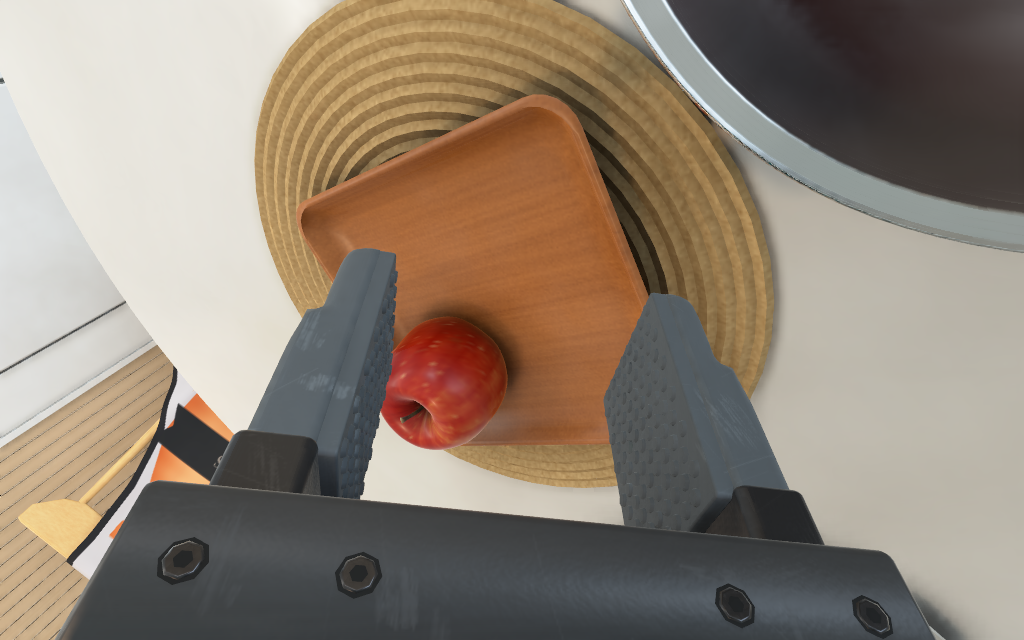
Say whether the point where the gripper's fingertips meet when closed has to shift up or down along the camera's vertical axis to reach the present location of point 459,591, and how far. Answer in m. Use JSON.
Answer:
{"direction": "down", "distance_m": 0.026}

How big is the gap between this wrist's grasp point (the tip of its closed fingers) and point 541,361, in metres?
0.20

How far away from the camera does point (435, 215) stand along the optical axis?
30.2 centimetres

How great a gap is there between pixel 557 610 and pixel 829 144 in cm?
12.0

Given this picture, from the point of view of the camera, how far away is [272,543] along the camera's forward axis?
0.06 m

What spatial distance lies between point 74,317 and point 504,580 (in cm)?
154.4

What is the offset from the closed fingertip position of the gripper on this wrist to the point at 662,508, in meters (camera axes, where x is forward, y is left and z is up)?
(-0.032, -0.028, -0.032)

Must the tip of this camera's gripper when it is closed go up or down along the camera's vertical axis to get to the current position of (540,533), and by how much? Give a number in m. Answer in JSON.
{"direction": "down", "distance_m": 0.022}

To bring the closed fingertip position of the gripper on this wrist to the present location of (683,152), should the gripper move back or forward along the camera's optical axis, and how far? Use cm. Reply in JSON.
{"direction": "forward", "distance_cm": 10.2}

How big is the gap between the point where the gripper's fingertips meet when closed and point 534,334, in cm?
19.1

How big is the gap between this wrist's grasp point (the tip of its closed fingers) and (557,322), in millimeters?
179

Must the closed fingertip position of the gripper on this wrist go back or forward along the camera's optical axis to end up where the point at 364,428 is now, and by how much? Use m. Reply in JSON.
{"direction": "back", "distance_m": 0.034}

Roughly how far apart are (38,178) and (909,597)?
1.58m

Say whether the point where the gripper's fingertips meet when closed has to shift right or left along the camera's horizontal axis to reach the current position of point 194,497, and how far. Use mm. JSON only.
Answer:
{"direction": "left", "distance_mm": 36}

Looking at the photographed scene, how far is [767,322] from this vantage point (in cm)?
26.1

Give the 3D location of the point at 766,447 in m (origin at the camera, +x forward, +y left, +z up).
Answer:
(0.092, -0.043, -0.022)

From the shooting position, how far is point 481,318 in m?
0.33

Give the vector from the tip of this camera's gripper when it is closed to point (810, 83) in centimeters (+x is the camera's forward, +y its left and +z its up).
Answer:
(0.8, -7.8, 6.5)

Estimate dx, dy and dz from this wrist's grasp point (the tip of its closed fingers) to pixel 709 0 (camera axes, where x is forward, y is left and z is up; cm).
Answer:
(0.1, -4.8, 8.2)

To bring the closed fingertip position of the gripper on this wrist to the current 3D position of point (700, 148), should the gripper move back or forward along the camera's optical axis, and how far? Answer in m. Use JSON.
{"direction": "forward", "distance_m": 0.099}
